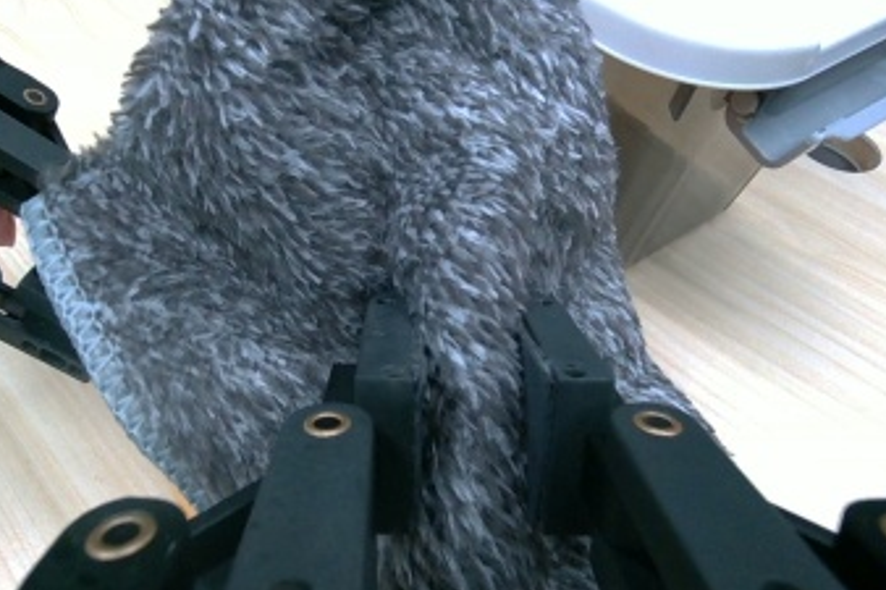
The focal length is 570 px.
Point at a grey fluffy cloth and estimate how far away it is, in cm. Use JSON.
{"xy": [381, 179], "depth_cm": 9.3}
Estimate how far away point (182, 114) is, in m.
0.093
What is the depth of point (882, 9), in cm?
15.9
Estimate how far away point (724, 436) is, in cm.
22.4
